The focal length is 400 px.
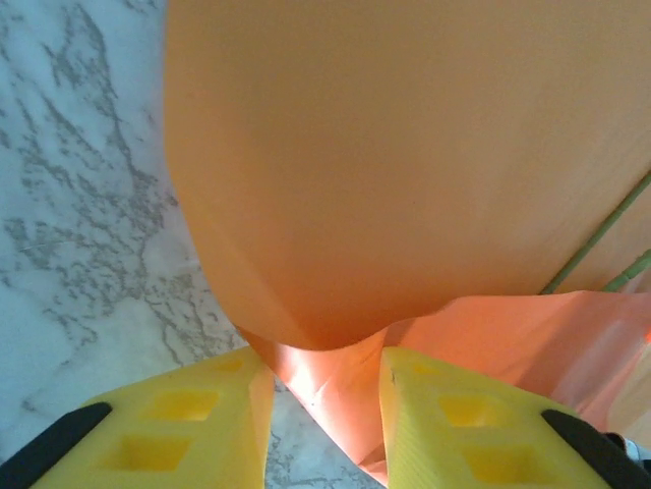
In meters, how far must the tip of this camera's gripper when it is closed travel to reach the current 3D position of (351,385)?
0.02

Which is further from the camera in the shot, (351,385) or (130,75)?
(351,385)

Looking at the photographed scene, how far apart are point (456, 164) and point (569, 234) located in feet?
0.27

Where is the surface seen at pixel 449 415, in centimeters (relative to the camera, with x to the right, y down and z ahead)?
(2.2, 3.1, 7.1)

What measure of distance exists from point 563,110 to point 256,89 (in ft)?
0.36

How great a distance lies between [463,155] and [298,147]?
0.178 feet

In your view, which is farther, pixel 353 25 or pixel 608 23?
pixel 608 23

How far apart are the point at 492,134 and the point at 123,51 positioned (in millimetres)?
101

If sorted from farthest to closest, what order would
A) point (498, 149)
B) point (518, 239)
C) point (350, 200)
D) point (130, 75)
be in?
1. point (518, 239)
2. point (498, 149)
3. point (350, 200)
4. point (130, 75)

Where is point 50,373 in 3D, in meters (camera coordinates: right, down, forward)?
(-0.053, 0.025, 0.077)

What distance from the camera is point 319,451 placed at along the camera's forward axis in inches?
5.05

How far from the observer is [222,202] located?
0.08 m

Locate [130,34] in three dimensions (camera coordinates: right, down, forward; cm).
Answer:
(-3.2, -3.5, 6.6)

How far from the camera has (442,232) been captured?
0.12 metres

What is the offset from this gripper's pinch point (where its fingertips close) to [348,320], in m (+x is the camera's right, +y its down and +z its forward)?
(0.006, -0.007, 0.020)

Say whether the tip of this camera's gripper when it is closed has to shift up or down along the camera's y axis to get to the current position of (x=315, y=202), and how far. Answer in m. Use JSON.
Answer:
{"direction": "up", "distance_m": 0.039}

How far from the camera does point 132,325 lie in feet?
0.27

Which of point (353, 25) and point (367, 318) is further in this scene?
point (367, 318)

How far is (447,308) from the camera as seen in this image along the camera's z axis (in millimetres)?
132

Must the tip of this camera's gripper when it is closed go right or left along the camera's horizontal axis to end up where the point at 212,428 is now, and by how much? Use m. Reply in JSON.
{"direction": "left", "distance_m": 0.018}

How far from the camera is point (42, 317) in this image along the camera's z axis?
73 mm

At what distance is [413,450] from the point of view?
63 mm

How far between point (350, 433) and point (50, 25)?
4.60 inches

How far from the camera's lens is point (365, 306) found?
0.12 metres

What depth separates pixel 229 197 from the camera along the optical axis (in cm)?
8.4

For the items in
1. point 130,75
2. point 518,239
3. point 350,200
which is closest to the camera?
point 130,75
